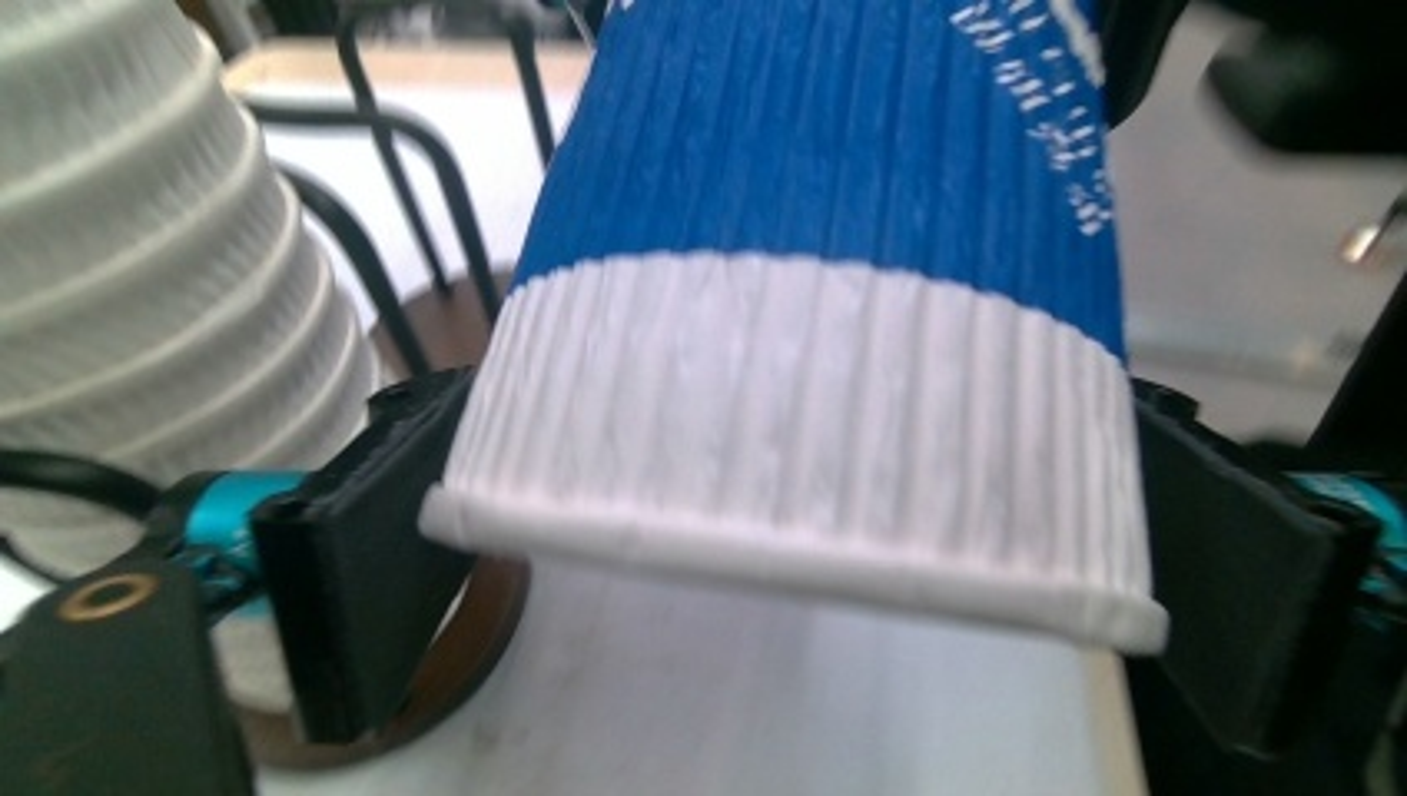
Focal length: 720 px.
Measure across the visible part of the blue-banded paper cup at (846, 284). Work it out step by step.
True size ≈ 6.0 cm
Edges: (529, 236), (1119, 327)
Size in pixels = √((1119 - 529)² + (327 - 236)²) = 597 px
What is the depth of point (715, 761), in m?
0.192
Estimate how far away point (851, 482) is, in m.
0.061
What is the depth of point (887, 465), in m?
0.061
